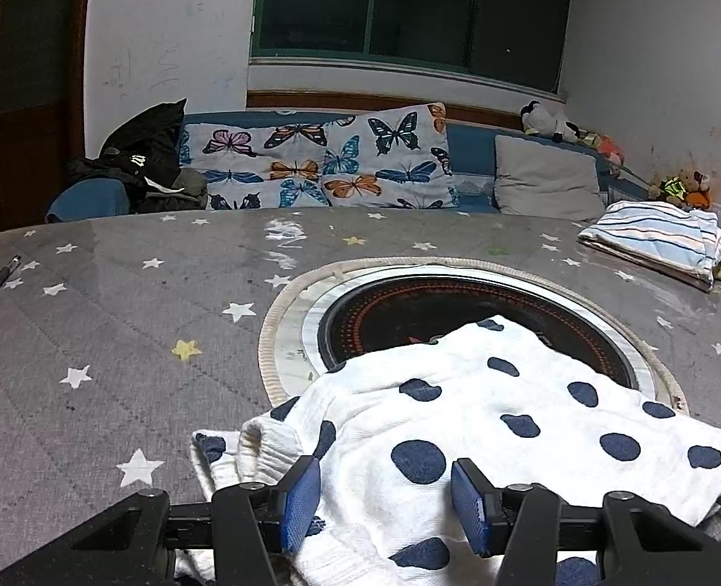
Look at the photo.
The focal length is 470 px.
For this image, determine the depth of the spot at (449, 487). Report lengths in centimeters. 15.0 cm.
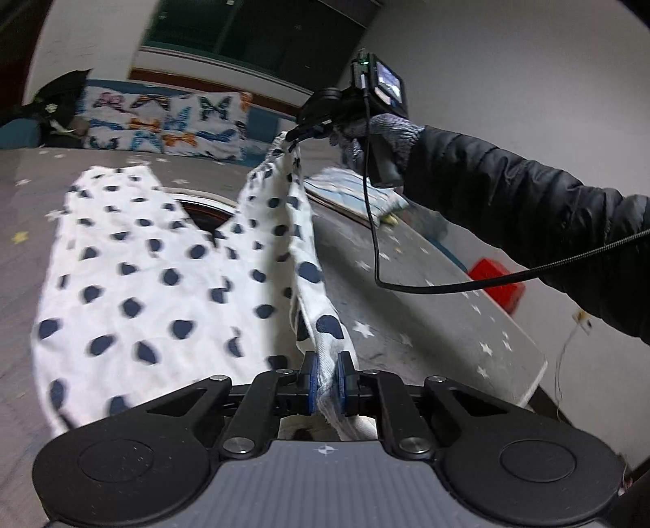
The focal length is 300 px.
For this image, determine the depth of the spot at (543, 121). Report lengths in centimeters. 135.7 cm.
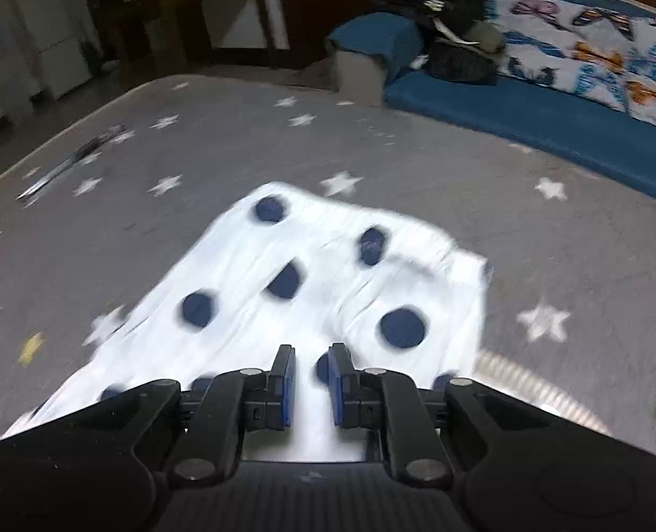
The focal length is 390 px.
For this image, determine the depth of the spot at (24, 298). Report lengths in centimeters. 22.2 cm.
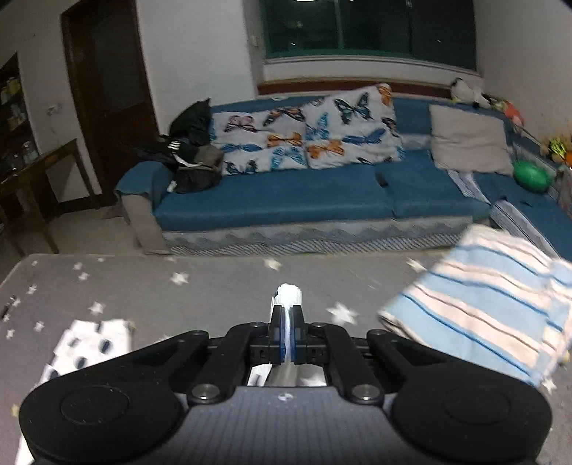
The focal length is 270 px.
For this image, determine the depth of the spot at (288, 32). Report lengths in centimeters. 189.7 cm.
